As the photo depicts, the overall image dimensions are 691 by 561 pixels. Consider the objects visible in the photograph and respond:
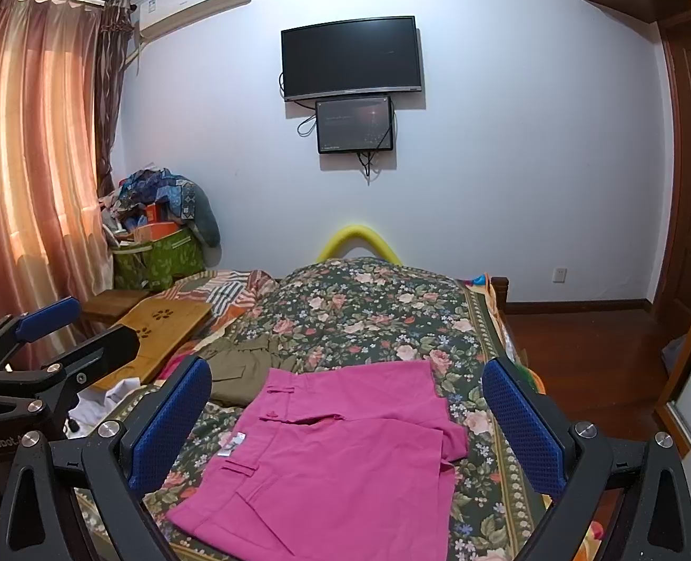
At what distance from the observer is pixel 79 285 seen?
4.621 ft

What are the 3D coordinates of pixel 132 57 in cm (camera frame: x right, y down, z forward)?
(-159.0, -165.0, 158.9)

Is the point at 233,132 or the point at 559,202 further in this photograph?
the point at 233,132

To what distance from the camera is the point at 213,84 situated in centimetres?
161.9

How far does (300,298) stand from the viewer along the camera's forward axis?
970 millimetres

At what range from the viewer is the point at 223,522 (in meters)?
0.270

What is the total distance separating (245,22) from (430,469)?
2220mm

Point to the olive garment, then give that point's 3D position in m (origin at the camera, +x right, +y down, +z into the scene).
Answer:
(242, 369), at (-0.212, 0.184, 0.627)

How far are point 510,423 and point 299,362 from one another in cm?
64.2

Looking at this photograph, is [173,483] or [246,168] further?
[246,168]

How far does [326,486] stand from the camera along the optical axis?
0.329 meters

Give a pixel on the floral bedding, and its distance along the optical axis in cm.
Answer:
(381, 317), 82.6 cm

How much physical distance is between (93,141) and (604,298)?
3.613 m

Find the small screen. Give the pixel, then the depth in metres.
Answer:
[353, 126], 1.536 metres

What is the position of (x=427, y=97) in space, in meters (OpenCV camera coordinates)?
(0.433, -0.964, 1.476)

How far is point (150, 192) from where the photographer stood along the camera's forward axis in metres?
1.658

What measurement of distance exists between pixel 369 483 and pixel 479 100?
1.759 meters

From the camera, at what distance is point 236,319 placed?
3.212 ft

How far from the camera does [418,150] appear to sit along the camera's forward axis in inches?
62.94

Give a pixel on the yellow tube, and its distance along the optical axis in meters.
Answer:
[357, 240], 1.830 meters

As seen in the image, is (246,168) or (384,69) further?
(246,168)
